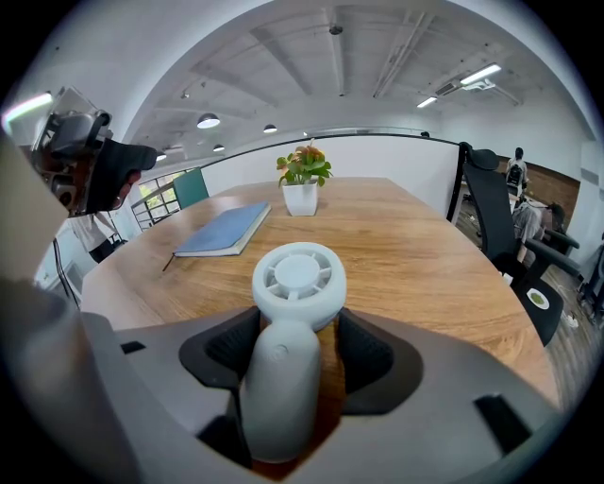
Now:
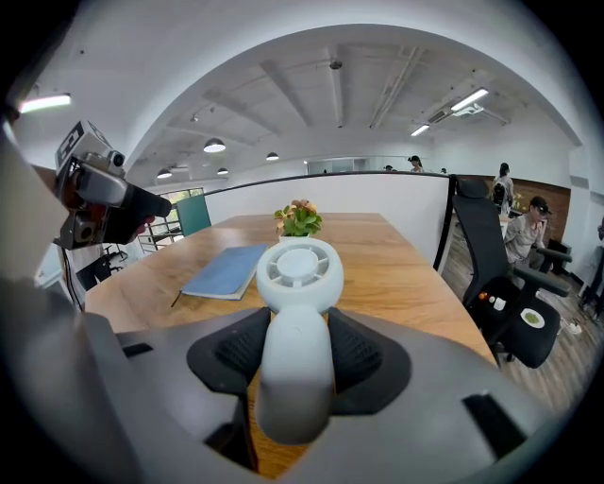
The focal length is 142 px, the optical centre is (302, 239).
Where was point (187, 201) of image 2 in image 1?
[183, 178]
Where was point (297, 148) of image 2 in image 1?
[296, 119]
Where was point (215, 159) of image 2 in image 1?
[210, 136]
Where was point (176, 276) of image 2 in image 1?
[171, 242]
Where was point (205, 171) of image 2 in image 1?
[200, 149]
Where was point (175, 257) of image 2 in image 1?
[170, 226]
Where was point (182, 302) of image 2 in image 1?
[175, 264]
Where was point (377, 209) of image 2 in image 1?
[384, 173]
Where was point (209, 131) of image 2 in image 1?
[202, 107]
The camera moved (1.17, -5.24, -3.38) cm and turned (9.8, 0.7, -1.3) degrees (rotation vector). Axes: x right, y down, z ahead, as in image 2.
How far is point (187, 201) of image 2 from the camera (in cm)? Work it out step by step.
In image 1: (183, 178)
Lens distortion: too large to triangulate
Depth ~ 126.6 cm
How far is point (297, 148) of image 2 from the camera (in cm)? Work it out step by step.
In image 1: (296, 119)
Lens distortion: too large to triangulate
Depth ~ 545.4 cm
